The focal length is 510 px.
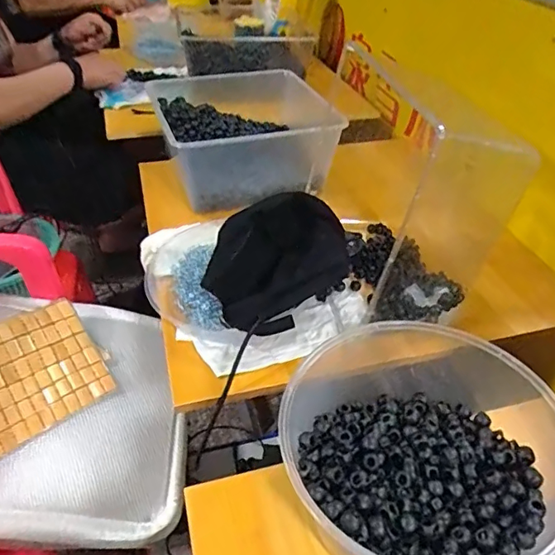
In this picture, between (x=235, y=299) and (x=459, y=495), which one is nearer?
(x=459, y=495)

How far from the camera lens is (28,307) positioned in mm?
850

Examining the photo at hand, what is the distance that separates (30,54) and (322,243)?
1087mm

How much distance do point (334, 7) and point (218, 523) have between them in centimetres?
140.1

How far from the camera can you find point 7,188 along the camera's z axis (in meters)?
1.16

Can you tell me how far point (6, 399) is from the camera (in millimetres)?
738

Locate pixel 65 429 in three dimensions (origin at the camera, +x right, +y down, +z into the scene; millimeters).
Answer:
(-300, 215, 720)

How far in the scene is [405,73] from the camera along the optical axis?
1.10 metres

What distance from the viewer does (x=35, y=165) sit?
1072 mm

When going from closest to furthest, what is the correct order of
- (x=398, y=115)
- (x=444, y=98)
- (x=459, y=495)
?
(x=459, y=495) → (x=444, y=98) → (x=398, y=115)

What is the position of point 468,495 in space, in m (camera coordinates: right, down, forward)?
(0.156, 0.178, 0.410)

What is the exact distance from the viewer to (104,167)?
1.11 meters

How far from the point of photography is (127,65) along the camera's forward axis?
4.170ft

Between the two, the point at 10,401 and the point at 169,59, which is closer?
the point at 10,401

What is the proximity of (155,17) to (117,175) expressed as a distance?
935 mm

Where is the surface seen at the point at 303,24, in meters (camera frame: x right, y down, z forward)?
(0.070, -0.692, 1.379)

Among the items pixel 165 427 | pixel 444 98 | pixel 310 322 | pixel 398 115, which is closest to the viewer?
pixel 310 322

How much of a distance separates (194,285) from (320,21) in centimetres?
109.8

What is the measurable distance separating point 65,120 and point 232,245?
65.1 cm

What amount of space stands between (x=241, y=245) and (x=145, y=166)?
510 mm

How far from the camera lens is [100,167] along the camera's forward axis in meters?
1.11

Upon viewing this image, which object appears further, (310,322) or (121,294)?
(121,294)

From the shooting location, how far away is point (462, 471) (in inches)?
16.69
